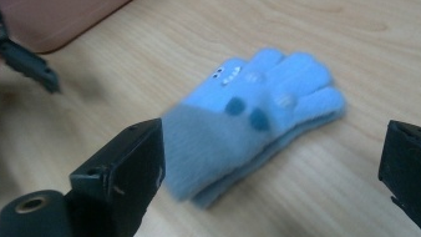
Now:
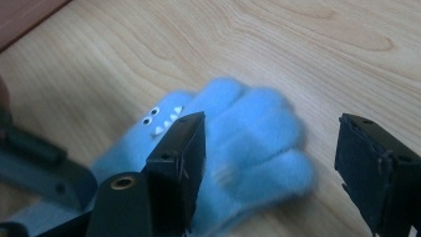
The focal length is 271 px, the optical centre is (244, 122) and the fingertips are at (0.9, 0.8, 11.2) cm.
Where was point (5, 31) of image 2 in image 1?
[72, 28]
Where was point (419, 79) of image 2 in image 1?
[406, 46]
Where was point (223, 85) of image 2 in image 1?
[269, 53]
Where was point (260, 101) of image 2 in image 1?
[300, 61]
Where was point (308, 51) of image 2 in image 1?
[326, 33]
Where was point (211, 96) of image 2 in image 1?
[261, 59]
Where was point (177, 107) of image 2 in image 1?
[237, 67]
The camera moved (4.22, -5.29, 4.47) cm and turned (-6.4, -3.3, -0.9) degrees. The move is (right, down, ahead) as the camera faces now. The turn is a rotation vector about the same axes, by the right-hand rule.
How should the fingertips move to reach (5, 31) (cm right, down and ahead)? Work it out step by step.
Same point in image 1: (72, 28)
Lens distortion: small
With the camera's turn undone = (72, 28) rotated by (6.4, 3.3, 0.9) degrees = (88, -6)
Disparity in x = 88 - 5 = 83 px
Pixels from centre = 88 - 244 = -156 px
Depth = (focal length * move right - pixels from centre * move ahead) / disparity = (271 * 4.22 - (-156) * 4.47) / 83 = (1143.62 - (-697.32)) / 83 = 1840.94 / 83 = 22.2 cm
Right of the camera = (x - centre x) * depth / focal length = (5 - 244) * 22.2 / 271 = -19.6 cm
Down from the camera = (y - centre y) * depth / focal length = (31 - 122) * 22.2 / 271 = -7.5 cm
Offset = (right, down, depth) - fingertips = (-19.6, -7.5, 22.2) - (0.9, 0.8, 11.2) = (-20.5, -8.3, 11.0) cm
Would closing now pinch that exact spot? no
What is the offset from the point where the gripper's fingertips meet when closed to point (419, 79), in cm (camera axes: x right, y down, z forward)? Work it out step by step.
Same point in image 1: (406, 46)
Lens distortion: small
With the camera's turn undone = (406, 46) rotated by (6.4, 3.3, 0.9) degrees = (437, 11)
Disparity in y = 11 - 79 = -68 px
Pixels from centre = 11 - 122 = -111 px
Depth = (focal length * move down - pixels from centre * move ahead) / disparity = (271 * (-5.29) - (-111) * 4.47) / (-68) = (-1433.59 - (-496.17)) / (-68) = -937.42 / (-68) = 13.8 cm
Right of the camera = (x - centre x) * depth / focal length = (419 - 244) * 13.8 / 271 = 8.9 cm
Down from the camera = (y - centre y) * depth / focal length = (79 - 122) * 13.8 / 271 = -2.2 cm
Offset = (right, down, depth) - fingertips = (8.9, -2.2, 13.8) - (0.9, 0.8, 11.2) = (8.0, -3.0, 2.6) cm
Would closing now pinch that exact spot? no
